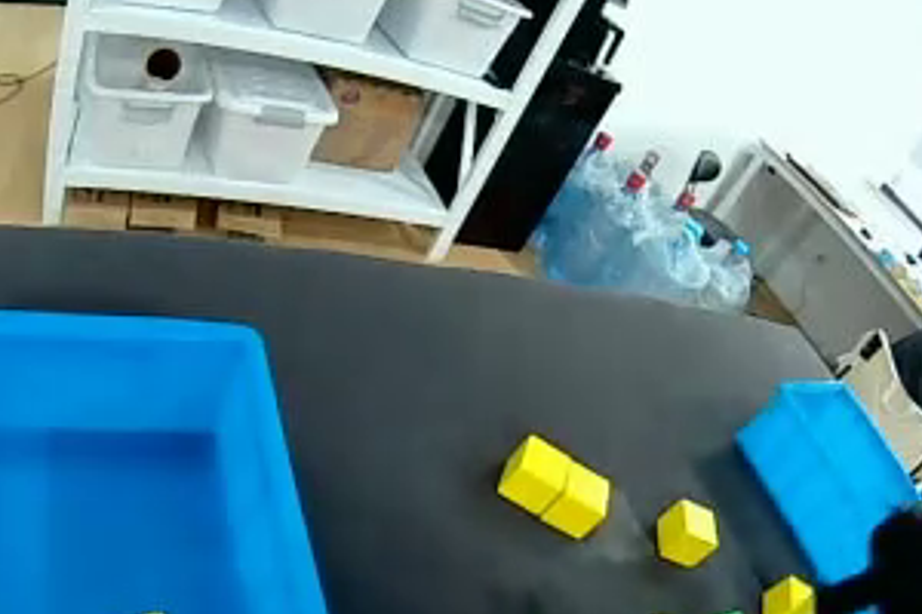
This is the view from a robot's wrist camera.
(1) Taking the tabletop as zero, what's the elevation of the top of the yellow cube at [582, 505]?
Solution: ~30 mm
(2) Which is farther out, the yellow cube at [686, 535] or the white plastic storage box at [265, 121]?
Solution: the white plastic storage box
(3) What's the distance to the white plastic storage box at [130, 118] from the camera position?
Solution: ~1263 mm
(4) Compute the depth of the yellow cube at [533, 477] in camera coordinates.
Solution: ~370 mm
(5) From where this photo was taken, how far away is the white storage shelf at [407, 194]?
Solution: ~1795 mm
